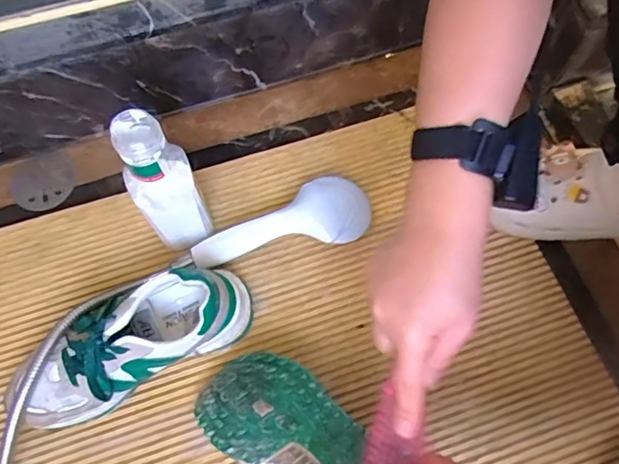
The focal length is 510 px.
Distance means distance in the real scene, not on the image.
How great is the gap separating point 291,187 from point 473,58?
0.322 meters

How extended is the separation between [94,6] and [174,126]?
17.0 cm

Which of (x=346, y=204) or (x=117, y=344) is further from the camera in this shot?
(x=346, y=204)

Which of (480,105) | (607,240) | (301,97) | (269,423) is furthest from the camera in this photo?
(301,97)

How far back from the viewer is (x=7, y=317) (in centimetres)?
55.2

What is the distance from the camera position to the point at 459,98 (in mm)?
339

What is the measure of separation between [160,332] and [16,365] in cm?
16.2

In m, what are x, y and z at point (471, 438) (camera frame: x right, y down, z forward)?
(0.161, 0.204, 0.513)

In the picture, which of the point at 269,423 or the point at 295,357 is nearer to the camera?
the point at 269,423

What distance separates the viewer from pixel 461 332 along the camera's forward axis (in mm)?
367

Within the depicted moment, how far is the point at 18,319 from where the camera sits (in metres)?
0.551

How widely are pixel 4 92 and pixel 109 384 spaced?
0.324 metres

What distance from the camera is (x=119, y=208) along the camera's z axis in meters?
0.599

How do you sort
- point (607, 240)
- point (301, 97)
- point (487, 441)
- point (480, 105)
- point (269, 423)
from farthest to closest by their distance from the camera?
point (301, 97)
point (607, 240)
point (487, 441)
point (269, 423)
point (480, 105)

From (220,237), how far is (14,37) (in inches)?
11.45

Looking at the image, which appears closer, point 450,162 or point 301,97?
point 450,162

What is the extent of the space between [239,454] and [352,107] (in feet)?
1.473

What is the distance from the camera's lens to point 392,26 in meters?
0.658

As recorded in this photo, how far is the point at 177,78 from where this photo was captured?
61.3 cm

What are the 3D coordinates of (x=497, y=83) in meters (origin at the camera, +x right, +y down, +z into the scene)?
(0.124, -0.098, 0.341)

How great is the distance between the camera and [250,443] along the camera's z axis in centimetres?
43.6

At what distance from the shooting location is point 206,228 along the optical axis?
56.1 centimetres

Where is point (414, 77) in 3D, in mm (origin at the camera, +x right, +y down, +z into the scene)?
(141, -210, 700)
